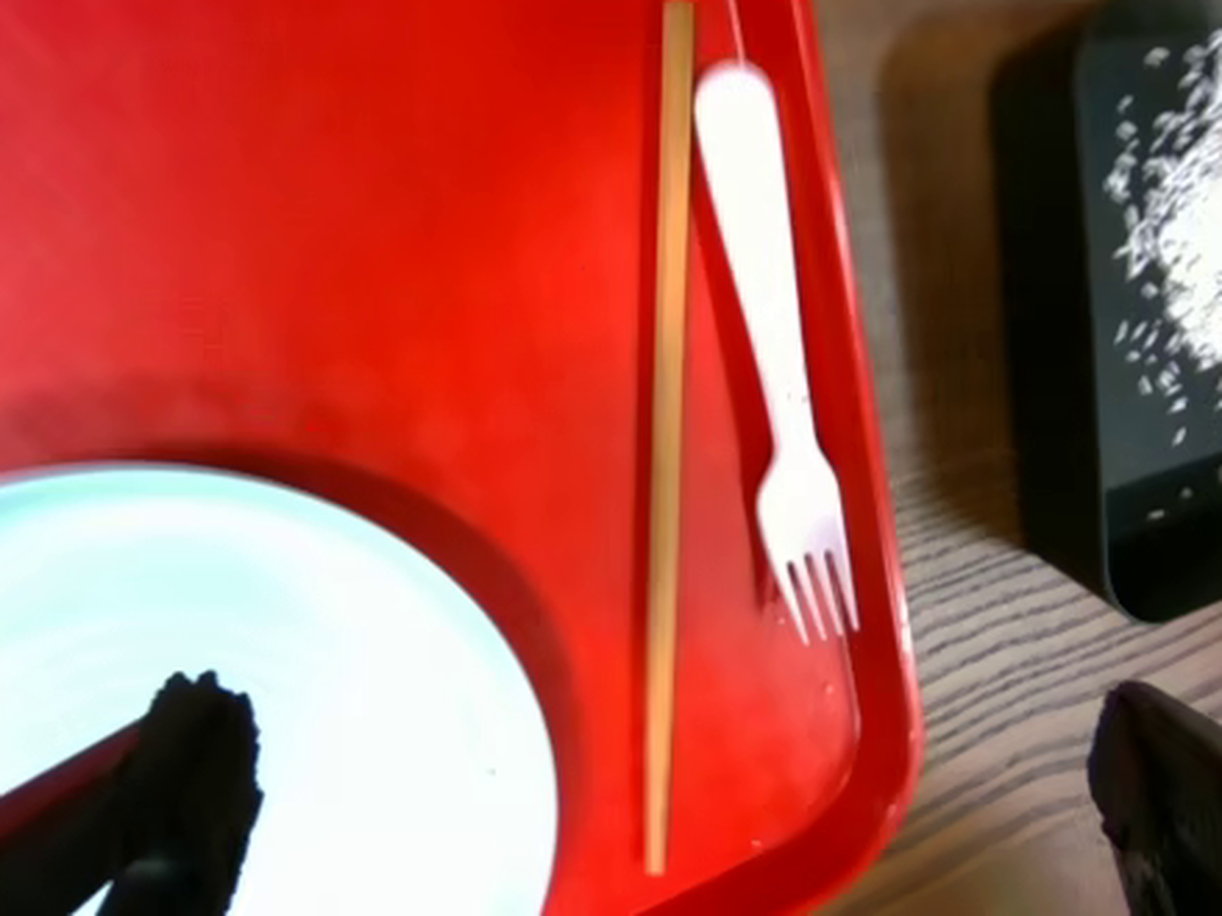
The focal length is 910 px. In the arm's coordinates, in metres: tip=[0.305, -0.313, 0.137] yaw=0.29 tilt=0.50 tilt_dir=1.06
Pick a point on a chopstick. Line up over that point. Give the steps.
Chopstick: pixel (677, 12)
Spot straight below the gripper: (462, 486)
Offset right in the picture ≈ 0.054 m
Offset up in the picture ≈ 0.119 m
Picture right, in the arm's axes = (cos(yaw), sin(yaw)) = (cos(0.29), sin(0.29)) = (0.958, 0.286)
Picture up, in the arm's axes = (-sin(yaw), cos(yaw)) = (-0.286, 0.958)
Move = offset right × picture right + offset up × picture up = 0.054 × (0.958, 0.286) + 0.119 × (-0.286, 0.958) = (0.018, 0.129) m
Goal = tip + move = (0.305, -0.313) + (0.018, 0.129) = (0.323, -0.184) m
Distance to move = √(0.018² + 0.129²) = 0.130 m
Lined up to begin with (within 0.02 m)? 0.130 ≥ 0.02, so no
